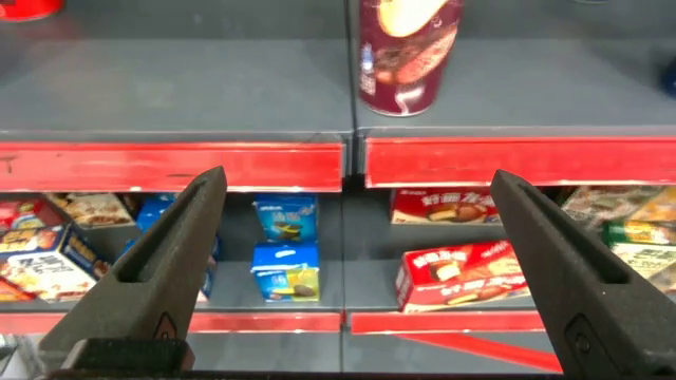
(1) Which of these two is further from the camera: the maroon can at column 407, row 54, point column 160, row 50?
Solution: point column 160, row 50
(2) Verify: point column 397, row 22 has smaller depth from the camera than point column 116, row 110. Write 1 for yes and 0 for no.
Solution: 1
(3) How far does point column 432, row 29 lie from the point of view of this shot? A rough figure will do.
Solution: 22 cm
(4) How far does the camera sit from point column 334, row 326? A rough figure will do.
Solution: 58 cm
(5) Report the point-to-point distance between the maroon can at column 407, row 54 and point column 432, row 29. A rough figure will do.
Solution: 2 cm
